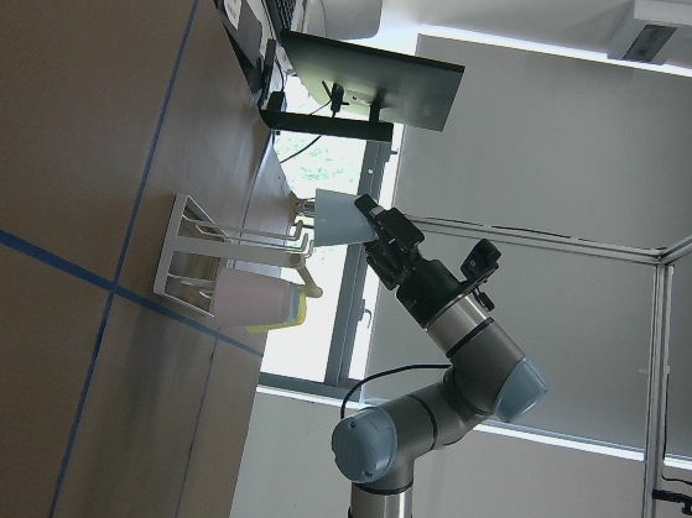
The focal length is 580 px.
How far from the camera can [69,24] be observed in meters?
0.47

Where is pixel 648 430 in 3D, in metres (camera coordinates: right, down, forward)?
(0.671, 0.383, 1.269)

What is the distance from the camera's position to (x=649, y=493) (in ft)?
4.02

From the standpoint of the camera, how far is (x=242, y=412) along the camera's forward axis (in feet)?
4.08

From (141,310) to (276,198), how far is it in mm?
617

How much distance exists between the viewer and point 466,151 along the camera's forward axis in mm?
2688

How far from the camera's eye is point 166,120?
67.4cm

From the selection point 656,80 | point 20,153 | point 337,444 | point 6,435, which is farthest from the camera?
point 656,80

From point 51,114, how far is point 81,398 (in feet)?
0.93

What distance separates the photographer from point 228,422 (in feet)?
3.78

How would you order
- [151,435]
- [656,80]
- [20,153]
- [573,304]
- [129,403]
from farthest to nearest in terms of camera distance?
[656,80], [573,304], [151,435], [129,403], [20,153]

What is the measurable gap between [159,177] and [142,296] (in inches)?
5.59

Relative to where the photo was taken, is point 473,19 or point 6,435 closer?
point 6,435

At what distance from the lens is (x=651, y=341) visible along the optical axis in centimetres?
133.7

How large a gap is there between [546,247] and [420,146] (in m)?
1.43

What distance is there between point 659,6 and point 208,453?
7.631ft

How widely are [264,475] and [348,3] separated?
6.484 feet

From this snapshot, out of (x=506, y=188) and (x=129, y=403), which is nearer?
(x=129, y=403)

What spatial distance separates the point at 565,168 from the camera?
103.90 inches

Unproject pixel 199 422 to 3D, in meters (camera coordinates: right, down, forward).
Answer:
(-0.248, 0.278, 0.974)

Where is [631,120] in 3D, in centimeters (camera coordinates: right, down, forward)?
(131.5, -63.8, 265.3)

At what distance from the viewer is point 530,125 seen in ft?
8.80

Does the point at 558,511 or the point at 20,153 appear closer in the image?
the point at 20,153
